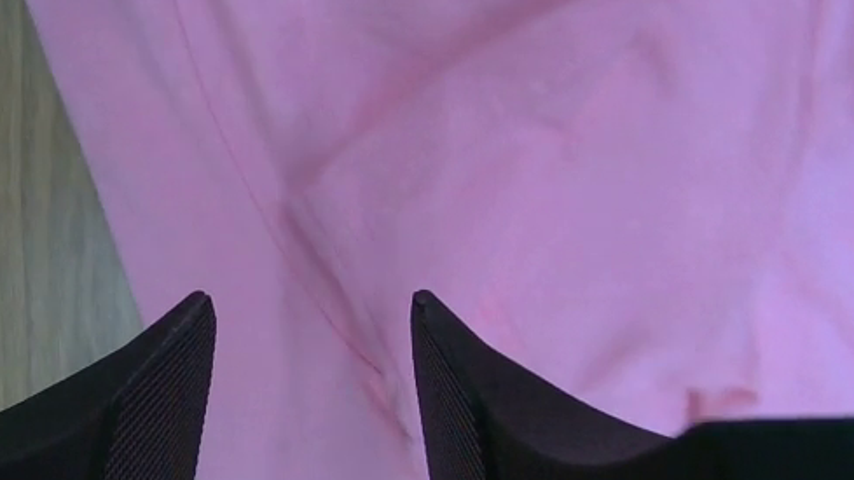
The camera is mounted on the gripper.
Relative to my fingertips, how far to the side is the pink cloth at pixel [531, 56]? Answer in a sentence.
The horizontal offset in the image from the tool tip to the pink cloth at pixel [531, 56] is 6.3 cm to the right.
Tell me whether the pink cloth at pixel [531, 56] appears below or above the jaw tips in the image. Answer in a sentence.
In the image, the pink cloth at pixel [531, 56] is above the jaw tips.
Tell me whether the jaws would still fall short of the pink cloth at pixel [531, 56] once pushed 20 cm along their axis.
No.
